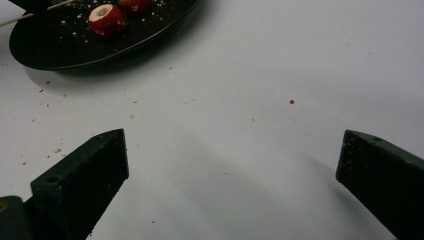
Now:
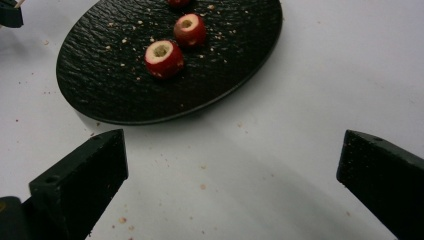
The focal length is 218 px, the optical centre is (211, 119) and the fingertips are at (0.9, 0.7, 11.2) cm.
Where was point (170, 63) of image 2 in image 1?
[110, 21]
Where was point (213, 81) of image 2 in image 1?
[149, 32]
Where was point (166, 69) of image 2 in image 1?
[107, 26]
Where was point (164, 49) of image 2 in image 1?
[106, 11]
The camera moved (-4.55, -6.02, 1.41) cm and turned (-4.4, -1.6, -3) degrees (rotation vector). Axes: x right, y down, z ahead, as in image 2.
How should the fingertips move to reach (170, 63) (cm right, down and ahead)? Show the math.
In image 1: (110, 21)
Lens distortion: small
Corrected for the turn = (110, 21) rotated by (4.4, 1.6, 3) degrees = (119, -4)
Shift in y = -4 − 63 = -67 px
Pixels from centre = -4 − 119 = -123 px
Depth = (focal length × move down − pixels from centre × move ahead) / shift = (218 × (-6.02) − (-123) × 1.41) / (-67) = (-1312.36 − (-173.43)) / (-67) = -1138.93 / (-67) = 17.0 cm
Right of the camera = (x − centre x) × depth / focal length = (170 − 211) × 17.0 / 218 = -3.2 cm
Down from the camera = (y − centre y) × depth / focal length = (63 − 119) × 17.0 / 218 = -4.4 cm
Offset = (right, down, depth) − fingertips = (-3.2, -4.4, 17.0) − (0.9, 0.7, 11.2) = (-4.1, -5.1, 5.8) cm
Would closing now pinch that exact spot? no
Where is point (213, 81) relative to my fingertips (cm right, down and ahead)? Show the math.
In image 1: (149, 32)
Lens distortion: small
Corrected for the turn = (149, 32) rotated by (4.4, 1.6, 3) degrees = (159, 10)
Shift in y = 10 − 81 = -71 px
Pixels from centre = 10 − 119 = -109 px
Depth = (focal length × move down − pixels from centre × move ahead) / shift = (218 × (-6.02) − (-109) × 1.41) / (-71) = (-1312.36 − (-153.69)) / (-71) = -1158.67 / (-71) = 16.3 cm
Right of the camera = (x − centre x) × depth / focal length = (213 − 211) × 16.3 / 218 = 0.1 cm
Down from the camera = (y − centre y) × depth / focal length = (81 − 119) × 16.3 / 218 = -2.8 cm
Offset = (right, down, depth) − fingertips = (0.1, -2.8, 16.3) − (0.9, 0.7, 11.2) = (-0.8, -3.5, 5.1) cm
Would closing now pinch that exact spot? no
